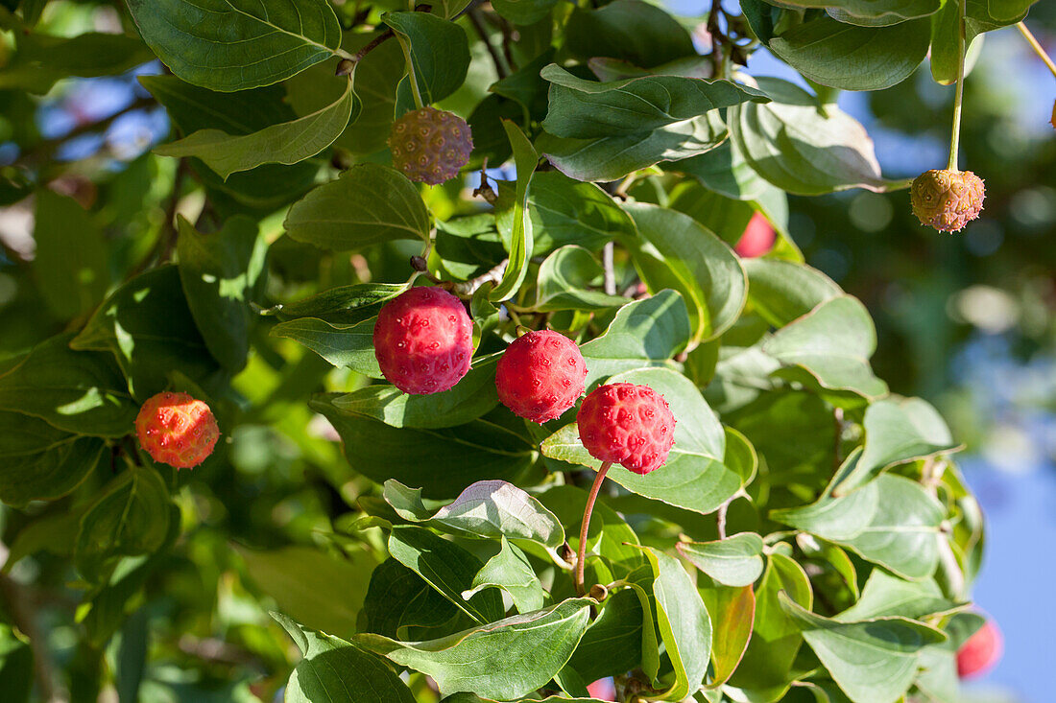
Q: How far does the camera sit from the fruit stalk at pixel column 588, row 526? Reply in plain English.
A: From where the picture was taken, the fruit stalk at pixel column 588, row 526 is about 28.0 cm away.
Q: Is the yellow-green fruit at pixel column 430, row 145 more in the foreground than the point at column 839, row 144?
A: yes
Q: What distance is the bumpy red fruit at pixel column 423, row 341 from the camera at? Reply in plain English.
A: The bumpy red fruit at pixel column 423, row 341 appears at a camera distance of 25.4 cm.
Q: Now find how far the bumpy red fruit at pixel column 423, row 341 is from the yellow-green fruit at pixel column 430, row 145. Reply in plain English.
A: The yellow-green fruit at pixel column 430, row 145 and the bumpy red fruit at pixel column 423, row 341 sit about 5.2 cm from each other.
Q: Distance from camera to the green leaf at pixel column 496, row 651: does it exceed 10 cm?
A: yes
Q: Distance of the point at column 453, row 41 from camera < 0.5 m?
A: yes
